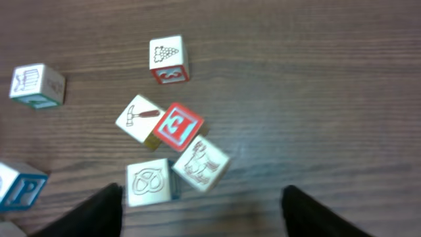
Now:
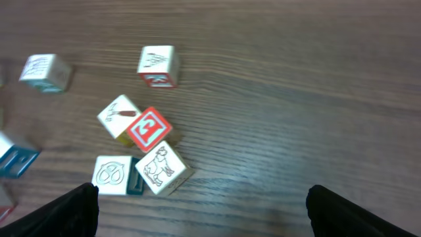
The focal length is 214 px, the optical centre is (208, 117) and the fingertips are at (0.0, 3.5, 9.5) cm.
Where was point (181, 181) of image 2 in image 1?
[222, 175]
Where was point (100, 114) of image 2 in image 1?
[118, 120]
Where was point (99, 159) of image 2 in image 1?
[129, 169]
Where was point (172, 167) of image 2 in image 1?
[216, 160]
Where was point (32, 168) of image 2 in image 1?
[44, 195]
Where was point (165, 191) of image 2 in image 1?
[210, 188]
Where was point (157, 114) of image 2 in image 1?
[184, 108]
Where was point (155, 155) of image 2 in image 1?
[193, 151]
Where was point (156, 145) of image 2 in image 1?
[192, 142]
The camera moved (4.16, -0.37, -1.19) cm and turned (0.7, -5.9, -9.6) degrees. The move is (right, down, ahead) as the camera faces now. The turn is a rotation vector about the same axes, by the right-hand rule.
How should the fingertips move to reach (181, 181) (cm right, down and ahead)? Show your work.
In image 1: (222, 175)
Lens distortion: small
Corrected for the turn = (222, 175) rotated by (-0.7, 5.9, 9.6) degrees = (234, 182)
Shift in x = 234 - 181 = 53 px
Pixels from centre = 234 - 208 = 26 px
Depth = (focal length * move right - pixels from centre * move ahead) / shift = (214 * 4.16 - 26 * (-1.19)) / 53 = (890.24 - (-30.94)) / 53 = 921.18 / 53 = 17.4 cm
Right of the camera = (x - centre x) * depth / focal length = (181 - 208) * 17.4 / 214 = -2.2 cm
Down from the camera = (y - centre y) * depth / focal length = (181 - 117) * 17.4 / 214 = 5.2 cm
Offset = (right, down, depth) - fingertips = (-2.2, 5.2, 17.4) - (0.0, 3.5, 9.5) = (-2.2, 1.7, 7.9) cm
Would the fingertips close on that exact spot? no
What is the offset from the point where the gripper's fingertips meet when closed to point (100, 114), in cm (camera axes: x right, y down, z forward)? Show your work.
In image 1: (118, 120)
Lens distortion: small
Corrected for the turn = (118, 120) rotated by (-0.7, 5.9, 9.6) degrees = (143, 110)
Shift in x = 143 - 100 = 43 px
Pixels from centre = 143 - 208 = -65 px
Depth = (focal length * move right - pixels from centre * move ahead) / shift = (214 * 4.16 - (-65) * (-1.19)) / 43 = (890.24 - 77.35) / 43 = 812.89 / 43 = 18.9 cm
Right of the camera = (x - centre x) * depth / focal length = (100 - 208) * 18.9 / 214 = -9.5 cm
Down from the camera = (y - centre y) * depth / focal length = (114 - 117) * 18.9 / 214 = -0.3 cm
Offset = (right, down, depth) - fingertips = (-9.5, -0.3, 18.9) - (0.0, 3.5, 9.5) = (-9.5, -3.8, 9.4) cm
Would the fingertips close on that exact spot? no
